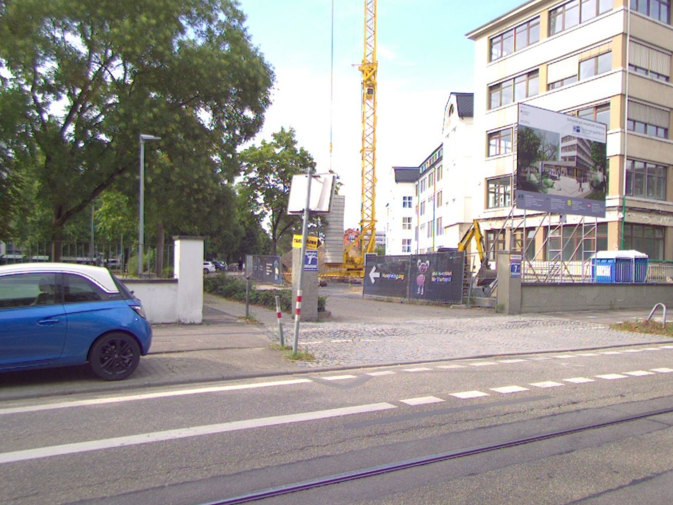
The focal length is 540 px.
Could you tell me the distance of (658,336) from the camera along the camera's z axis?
1322cm

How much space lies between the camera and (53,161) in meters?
16.7

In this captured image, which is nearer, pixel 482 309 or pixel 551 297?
pixel 482 309

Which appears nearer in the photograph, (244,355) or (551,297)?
(244,355)

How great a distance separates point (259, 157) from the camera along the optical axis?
150 ft

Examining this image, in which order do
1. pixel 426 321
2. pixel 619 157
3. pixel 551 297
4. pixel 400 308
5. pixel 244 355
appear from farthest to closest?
1. pixel 619 157
2. pixel 551 297
3. pixel 400 308
4. pixel 426 321
5. pixel 244 355

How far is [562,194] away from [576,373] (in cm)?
1354

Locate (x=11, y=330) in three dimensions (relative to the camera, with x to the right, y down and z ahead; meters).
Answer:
(-3.91, 0.90, 6.34)

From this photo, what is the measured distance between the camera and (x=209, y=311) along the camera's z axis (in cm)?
1382

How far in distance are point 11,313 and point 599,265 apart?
22.2 m

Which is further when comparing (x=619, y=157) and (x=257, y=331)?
(x=619, y=157)

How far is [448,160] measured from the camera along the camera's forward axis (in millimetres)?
61614

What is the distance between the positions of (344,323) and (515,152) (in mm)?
9765

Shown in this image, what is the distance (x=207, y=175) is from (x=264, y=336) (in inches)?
365

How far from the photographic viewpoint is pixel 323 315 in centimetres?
1403

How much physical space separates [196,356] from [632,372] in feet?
21.6

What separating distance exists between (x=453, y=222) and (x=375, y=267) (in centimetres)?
3739

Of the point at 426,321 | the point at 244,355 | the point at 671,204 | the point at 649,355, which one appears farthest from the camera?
the point at 671,204

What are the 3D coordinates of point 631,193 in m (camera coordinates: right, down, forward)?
(19.87, -3.79, 36.55)

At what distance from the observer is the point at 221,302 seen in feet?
53.2

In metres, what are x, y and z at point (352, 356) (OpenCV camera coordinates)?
(0.27, 1.68, 8.98)

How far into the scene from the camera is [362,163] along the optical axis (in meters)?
42.5

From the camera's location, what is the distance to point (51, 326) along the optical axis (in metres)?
6.53
